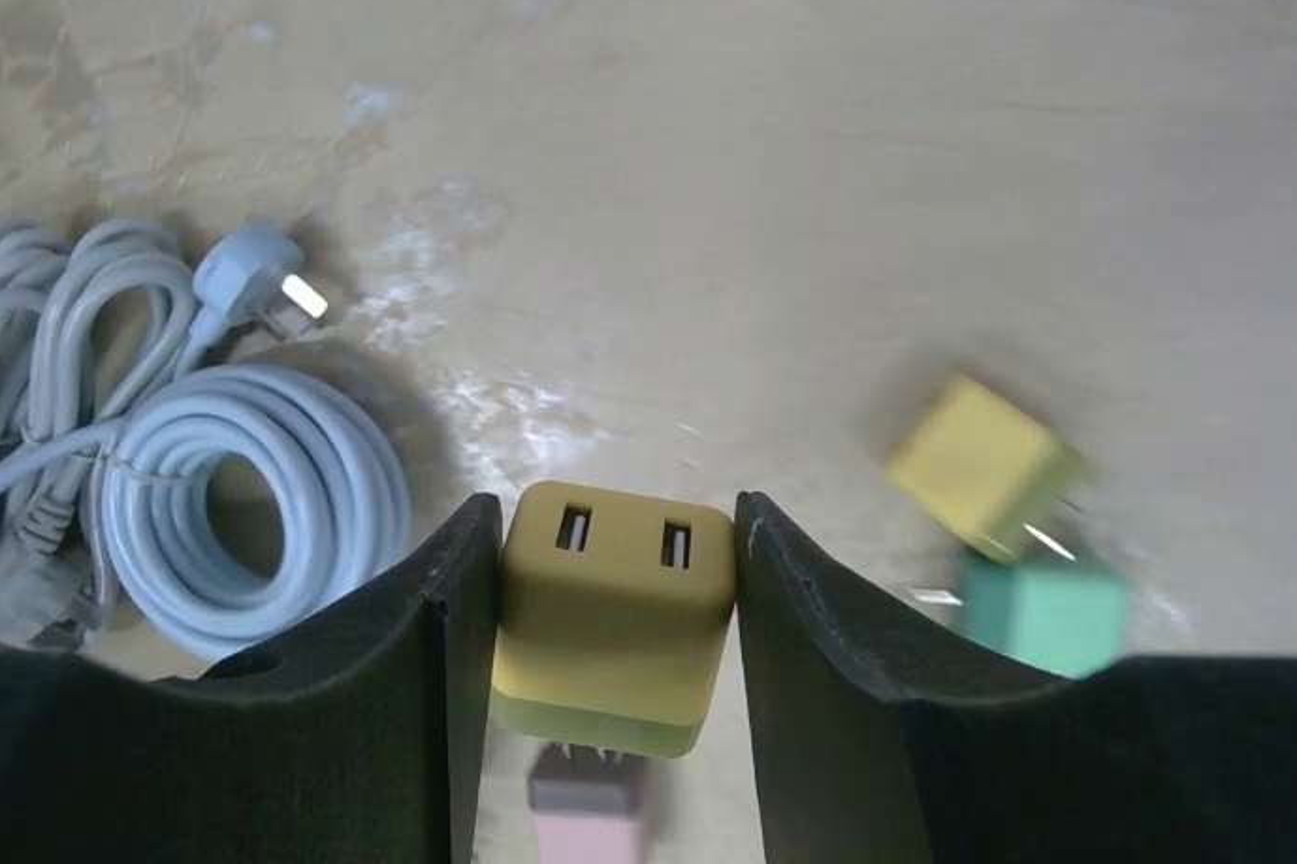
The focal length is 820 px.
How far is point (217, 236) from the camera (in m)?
0.304
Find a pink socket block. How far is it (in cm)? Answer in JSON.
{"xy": [571, 831], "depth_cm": 28.8}
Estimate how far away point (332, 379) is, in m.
0.305
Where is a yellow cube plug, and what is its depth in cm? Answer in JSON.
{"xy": [987, 469], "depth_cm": 24.3}
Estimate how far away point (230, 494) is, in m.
0.320
